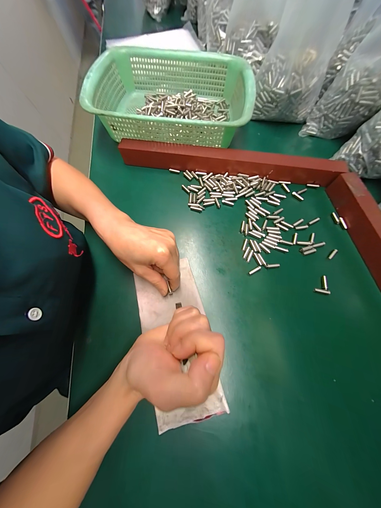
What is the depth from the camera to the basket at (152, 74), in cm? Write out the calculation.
Opposite edges: (79, 92), (255, 101)
Real span across the view: about 35.6 cm
Span in pixels = sqrt((255 - 79)^2 + (101 - 92)^2) = 176 px
Focal length: about 170 px
Distance = focal length * real span / span in pixels = 170 * 35.6 / 176 = 34.4 cm
